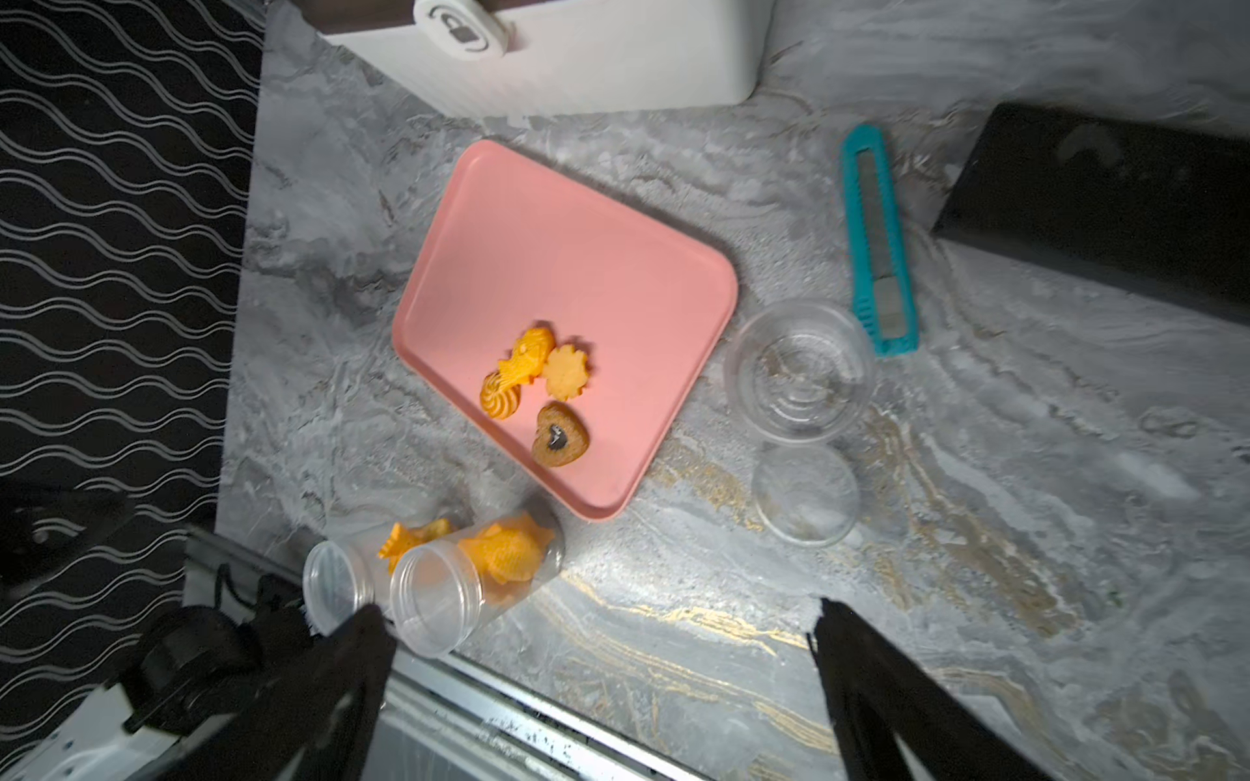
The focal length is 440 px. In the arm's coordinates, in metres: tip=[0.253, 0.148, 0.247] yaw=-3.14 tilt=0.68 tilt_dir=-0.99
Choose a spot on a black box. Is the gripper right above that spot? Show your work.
Black box: at (1096, 202)
Going straight down, the gripper lands at: (745, 489)
Gap right in the picture ≈ 0.180 m
Gap up in the picture ≈ 0.150 m
Picture right, in the arm's axes = (cos(yaw), sin(yaw)) = (cos(-3.14), sin(-3.14)) = (-1.000, -0.002)
Picture up, in the arm's axes = (-sin(yaw), cos(yaw)) = (0.002, -1.000)
Move = gap right · picture right + gap up · picture up = 0.180 · (-1.000, -0.002) + 0.150 · (0.002, -1.000) = (-0.180, -0.150) m
New position = tip + move = (0.253, 0.148) + (-0.180, -0.150) = (0.073, -0.002) m
Length of the move = √((-0.180)² + (-0.150)²) = 0.234 m
Lined up (within 0.02 m)? 0.234 ≥ 0.02, so no
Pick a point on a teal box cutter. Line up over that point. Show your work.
Teal box cutter: at (879, 242)
Going straight down, the gripper lands at: (745, 489)
Gap right in the picture ≈ 0.087 m
Gap up in the picture ≈ 0.151 m
Picture right, in the arm's axes = (cos(yaw), sin(yaw)) = (cos(-3.14), sin(-3.14)) = (-1.000, -0.002)
Picture up, in the arm's axes = (-sin(yaw), cos(yaw)) = (0.002, -1.000)
Move = gap right · picture right + gap up · picture up = 0.087 · (-1.000, -0.002) + 0.151 · (0.002, -1.000) = (-0.087, -0.151) m
New position = tip + move = (0.253, 0.148) + (-0.087, -0.151) = (0.166, -0.003) m
Length of the move = √((-0.087)² + (-0.151)²) = 0.174 m
Lined up to begin with (within 0.02 m)? 0.174 ≥ 0.02, so no
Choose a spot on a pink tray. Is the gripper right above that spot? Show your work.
Pink tray: at (540, 237)
Going straight down, the gripper lands at: (745, 489)
Gap right in the picture ≈ -0.174 m
Gap up in the picture ≈ 0.199 m
Picture right, in the arm's axes = (cos(yaw), sin(yaw)) = (cos(-3.14), sin(-3.14)) = (-1.000, -0.002)
Picture up, in the arm's axes = (-sin(yaw), cos(yaw)) = (0.002, -1.000)
Move = gap right · picture right + gap up · picture up = -0.174 · (-1.000, -0.002) + 0.199 · (0.002, -1.000) = (0.174, -0.199) m
New position = tip + move = (0.253, 0.148) + (0.174, -0.199) = (0.427, -0.051) m
Length of the move = √(0.174² + (-0.199)²) = 0.264 m
Lined up (within 0.02 m)? 0.264 ≥ 0.02, so no
